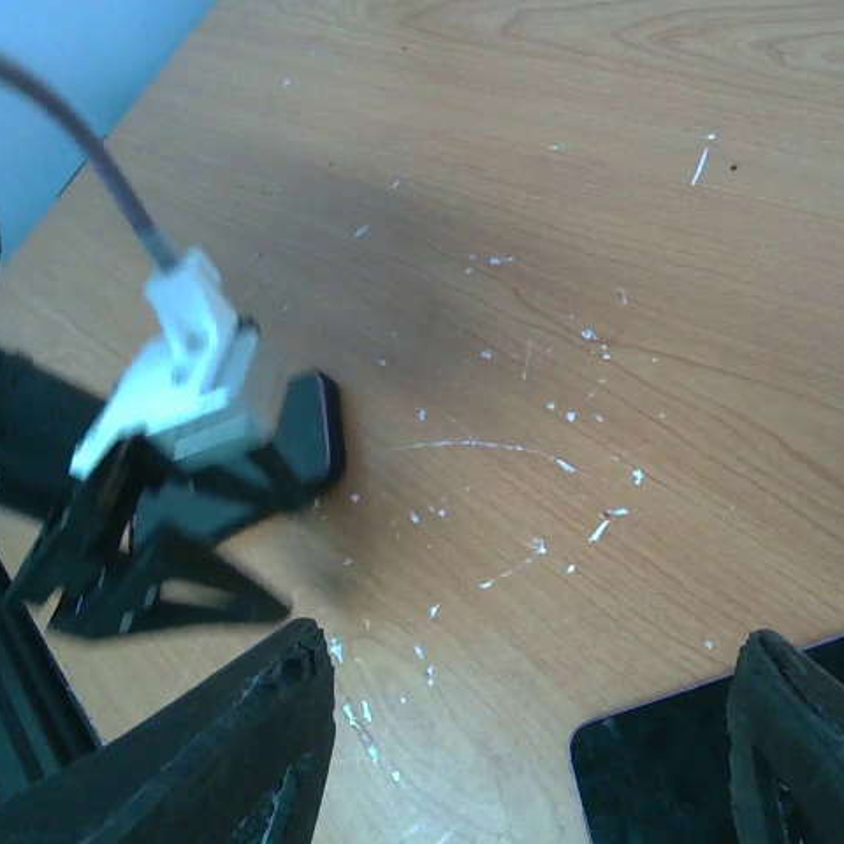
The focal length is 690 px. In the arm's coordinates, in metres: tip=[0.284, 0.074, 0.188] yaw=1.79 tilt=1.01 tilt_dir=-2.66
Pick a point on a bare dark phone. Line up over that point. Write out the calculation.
Bare dark phone: at (653, 760)
Spot straight below the gripper: (736, 725)
Gap right in the image ≈ -0.030 m
Gap up in the image ≈ -0.011 m
Image right, in the arm's axes = (cos(yaw), sin(yaw)) = (cos(1.79), sin(1.79)) = (-0.217, 0.976)
Image up, in the arm's axes = (-sin(yaw), cos(yaw)) = (-0.976, -0.217)
Move = gap right × image right + gap up × image up = -0.030 × (-0.217, 0.976) + (-0.011) × (-0.976, -0.217) = (0.017, -0.027) m
Goal = tip + move = (0.284, 0.074) + (0.017, -0.027) = (0.301, 0.047) m
Length of the move = √(0.017² + (-0.027)²) = 0.032 m
Lined up to begin with (within 0.02 m)? 0.032 ≥ 0.02, so no
